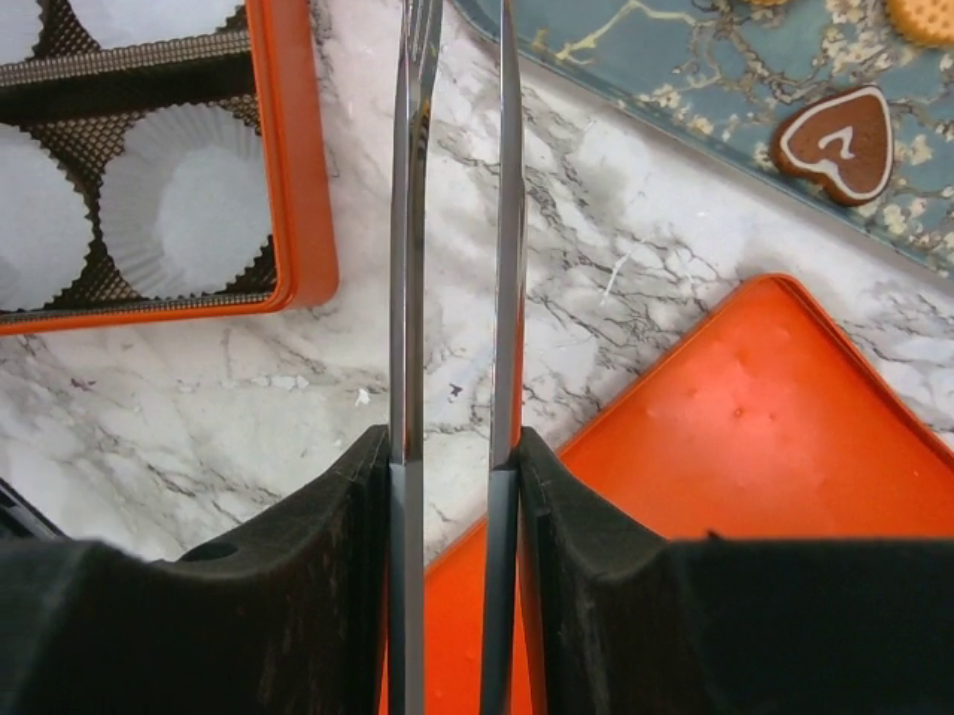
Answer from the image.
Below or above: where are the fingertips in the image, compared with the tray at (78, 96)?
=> The fingertips appear below the tray at (78, 96) in the image.
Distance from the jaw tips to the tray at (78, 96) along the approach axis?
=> Only counting the approach direction, the tray at (78, 96) is forward of the fingertip plane by 0.174m.
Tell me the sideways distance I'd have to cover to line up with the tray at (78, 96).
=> Compared with the fingertips, the tray at (78, 96) sits off to the side by 0.172m to the left.
